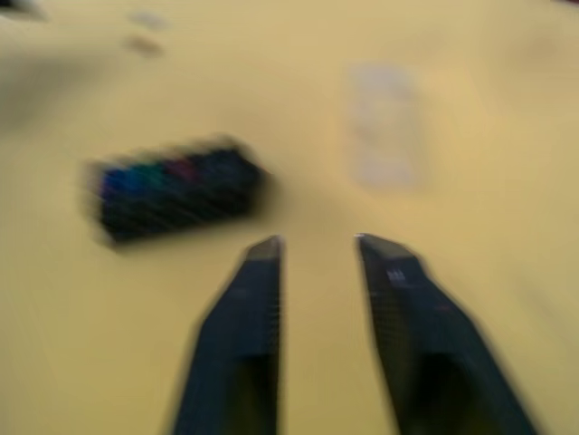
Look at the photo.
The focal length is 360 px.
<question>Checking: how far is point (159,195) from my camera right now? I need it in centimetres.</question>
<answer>18.5 centimetres</answer>
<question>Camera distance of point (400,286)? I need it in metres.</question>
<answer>0.069 metres</answer>
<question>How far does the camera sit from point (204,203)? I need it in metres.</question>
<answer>0.190 metres</answer>
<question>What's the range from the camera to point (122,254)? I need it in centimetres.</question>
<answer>20.8 centimetres</answer>
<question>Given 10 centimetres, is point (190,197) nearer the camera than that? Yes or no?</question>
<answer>No</answer>
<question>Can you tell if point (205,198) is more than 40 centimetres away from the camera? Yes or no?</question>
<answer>No</answer>
